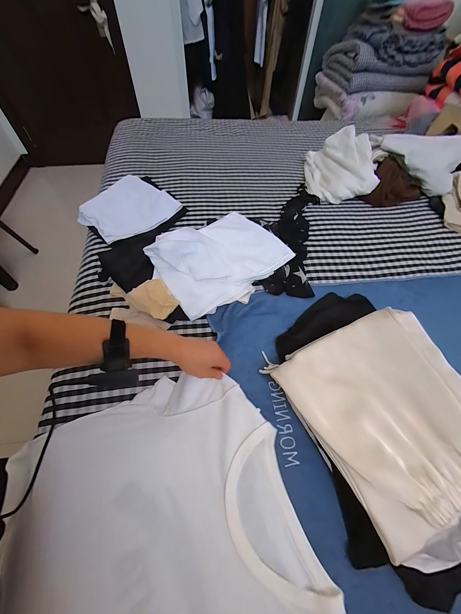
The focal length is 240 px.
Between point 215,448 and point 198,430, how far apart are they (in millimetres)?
43

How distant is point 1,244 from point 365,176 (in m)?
2.018

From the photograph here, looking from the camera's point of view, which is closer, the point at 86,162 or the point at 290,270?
the point at 290,270

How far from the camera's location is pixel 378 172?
89.4 cm

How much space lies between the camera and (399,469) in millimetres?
365

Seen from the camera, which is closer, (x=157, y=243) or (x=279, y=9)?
(x=157, y=243)

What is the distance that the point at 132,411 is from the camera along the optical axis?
46.2 cm

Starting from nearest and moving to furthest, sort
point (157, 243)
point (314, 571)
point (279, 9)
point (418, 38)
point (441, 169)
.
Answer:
point (314, 571) → point (157, 243) → point (441, 169) → point (418, 38) → point (279, 9)

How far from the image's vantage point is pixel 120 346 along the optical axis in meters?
0.365

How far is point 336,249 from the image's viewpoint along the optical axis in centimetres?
75.9

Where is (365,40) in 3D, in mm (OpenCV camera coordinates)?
(869, -1717, 1552)

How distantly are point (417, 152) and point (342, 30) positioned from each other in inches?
72.51

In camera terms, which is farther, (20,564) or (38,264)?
(38,264)

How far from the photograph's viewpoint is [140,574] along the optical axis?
1.098ft

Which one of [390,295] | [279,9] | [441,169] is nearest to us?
[390,295]

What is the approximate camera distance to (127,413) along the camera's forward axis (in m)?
0.459

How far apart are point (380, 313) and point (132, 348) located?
1.587 feet

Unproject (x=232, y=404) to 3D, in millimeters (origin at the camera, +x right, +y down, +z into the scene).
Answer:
(4, 182, 447)

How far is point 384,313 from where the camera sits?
49.5 centimetres

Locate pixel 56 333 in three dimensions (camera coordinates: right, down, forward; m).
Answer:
(-0.233, 0.036, 0.323)

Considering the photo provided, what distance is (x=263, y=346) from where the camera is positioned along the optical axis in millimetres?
570

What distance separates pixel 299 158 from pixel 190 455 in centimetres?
131.8

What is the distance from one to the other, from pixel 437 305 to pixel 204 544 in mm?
755
